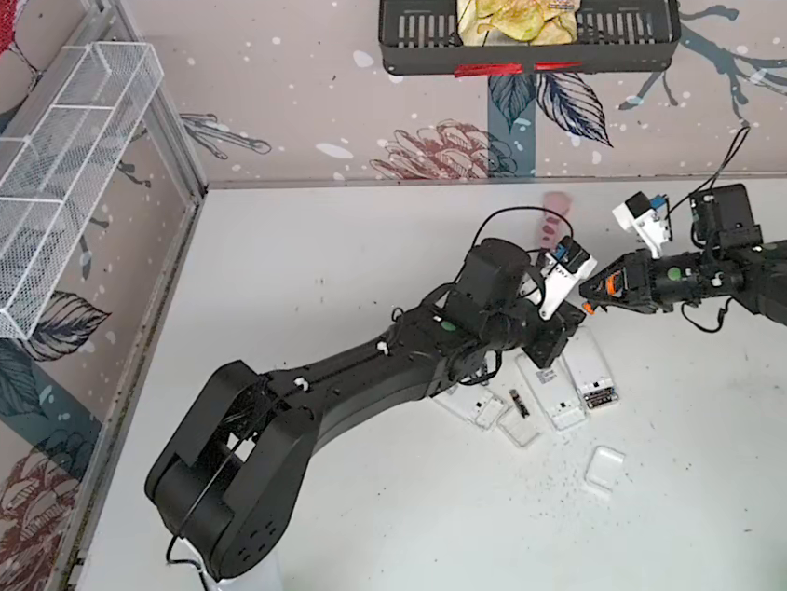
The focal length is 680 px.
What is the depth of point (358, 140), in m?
1.217
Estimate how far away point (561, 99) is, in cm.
116.7
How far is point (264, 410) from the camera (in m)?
0.507
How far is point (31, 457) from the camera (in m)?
0.839
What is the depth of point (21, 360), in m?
0.832
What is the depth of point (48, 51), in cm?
90.1
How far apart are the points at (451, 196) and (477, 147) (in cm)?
10.4
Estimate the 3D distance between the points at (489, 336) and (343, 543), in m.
0.352
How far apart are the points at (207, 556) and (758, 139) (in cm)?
109.5
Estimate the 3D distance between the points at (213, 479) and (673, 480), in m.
0.639
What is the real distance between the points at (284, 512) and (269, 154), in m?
0.857
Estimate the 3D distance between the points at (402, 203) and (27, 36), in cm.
62.0
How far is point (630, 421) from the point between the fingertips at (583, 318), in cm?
18.3
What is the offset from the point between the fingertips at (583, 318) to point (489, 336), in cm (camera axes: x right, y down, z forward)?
-12.1, 0.3, -13.9
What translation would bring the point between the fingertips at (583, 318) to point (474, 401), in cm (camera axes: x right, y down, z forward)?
-14.0, 12.5, 8.2
